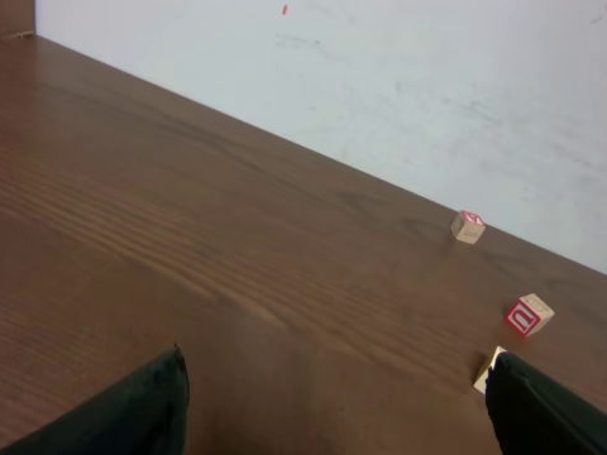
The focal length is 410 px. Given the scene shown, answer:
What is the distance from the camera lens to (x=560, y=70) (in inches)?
18.98

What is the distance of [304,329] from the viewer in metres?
0.32

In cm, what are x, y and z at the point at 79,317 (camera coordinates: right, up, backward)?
(-14.4, -5.8, -27.6)

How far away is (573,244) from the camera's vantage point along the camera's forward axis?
0.57 m

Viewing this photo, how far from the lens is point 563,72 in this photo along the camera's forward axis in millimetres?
483

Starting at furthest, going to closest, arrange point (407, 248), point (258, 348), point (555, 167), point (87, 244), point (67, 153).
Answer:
point (555, 167), point (407, 248), point (67, 153), point (87, 244), point (258, 348)

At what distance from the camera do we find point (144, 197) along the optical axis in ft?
1.31

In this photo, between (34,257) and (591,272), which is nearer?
(34,257)

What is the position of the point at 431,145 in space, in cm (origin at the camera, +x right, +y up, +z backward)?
(18.1, 11.5, -56.5)

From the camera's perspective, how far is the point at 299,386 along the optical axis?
280 mm

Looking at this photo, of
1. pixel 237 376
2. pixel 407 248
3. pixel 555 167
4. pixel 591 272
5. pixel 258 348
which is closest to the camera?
pixel 237 376

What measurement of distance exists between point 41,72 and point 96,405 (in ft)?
1.98

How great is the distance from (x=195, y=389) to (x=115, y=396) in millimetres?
201

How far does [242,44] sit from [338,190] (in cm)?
24.3

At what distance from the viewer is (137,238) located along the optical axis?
35.3cm

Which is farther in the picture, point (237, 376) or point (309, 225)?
point (309, 225)

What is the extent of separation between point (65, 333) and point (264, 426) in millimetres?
136

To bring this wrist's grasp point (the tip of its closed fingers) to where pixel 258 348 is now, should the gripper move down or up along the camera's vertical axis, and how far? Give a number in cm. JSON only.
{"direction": "down", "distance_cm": 5.2}

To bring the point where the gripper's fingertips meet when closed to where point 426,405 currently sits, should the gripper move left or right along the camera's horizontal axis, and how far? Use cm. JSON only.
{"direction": "right", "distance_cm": 8.4}

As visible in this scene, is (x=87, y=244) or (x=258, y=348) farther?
(x=87, y=244)

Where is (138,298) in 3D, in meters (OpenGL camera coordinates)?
(-0.116, -0.051, -0.302)

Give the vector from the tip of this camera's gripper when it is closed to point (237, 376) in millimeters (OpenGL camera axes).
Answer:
(-50, -63, -178)

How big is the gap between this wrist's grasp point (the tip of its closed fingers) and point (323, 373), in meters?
0.21

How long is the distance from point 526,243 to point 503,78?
0.24 metres

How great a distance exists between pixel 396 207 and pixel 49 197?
38.4 centimetres

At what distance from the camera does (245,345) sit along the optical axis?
294mm

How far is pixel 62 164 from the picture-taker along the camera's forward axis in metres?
0.40
